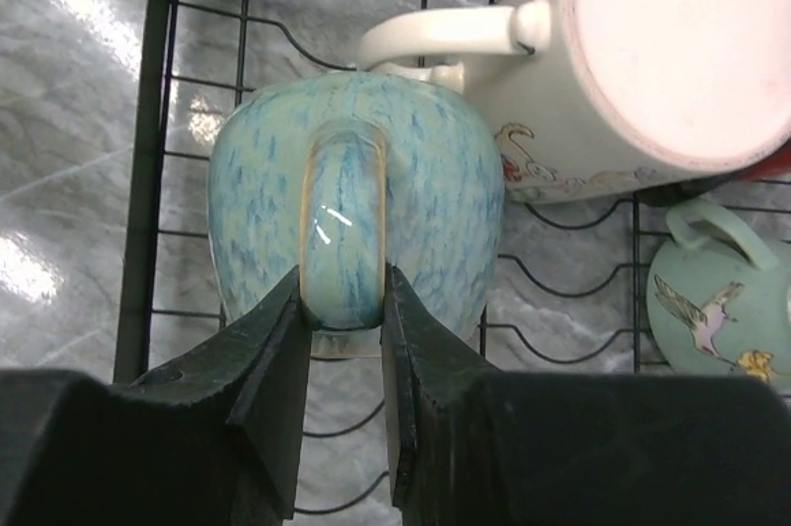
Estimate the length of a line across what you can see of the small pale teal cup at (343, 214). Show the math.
Actual size ≈ 9.2 cm
Endpoints: (209, 214), (501, 214)
Apparent size = 501 - 209 = 292 px
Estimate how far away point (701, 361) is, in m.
0.27
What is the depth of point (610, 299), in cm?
30.5
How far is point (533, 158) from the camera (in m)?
0.21
